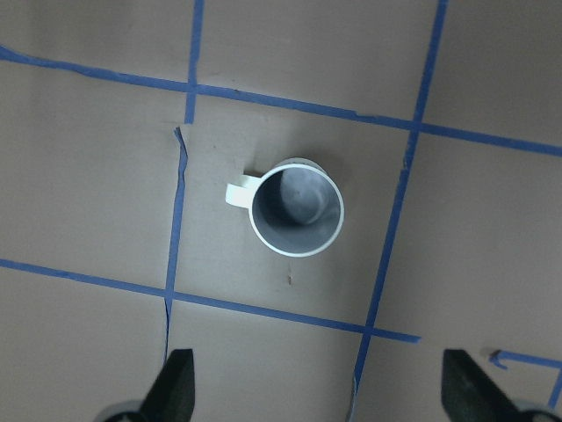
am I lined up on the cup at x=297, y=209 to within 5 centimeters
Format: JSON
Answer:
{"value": true}
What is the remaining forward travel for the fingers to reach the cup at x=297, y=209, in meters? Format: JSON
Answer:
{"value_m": 0.301}
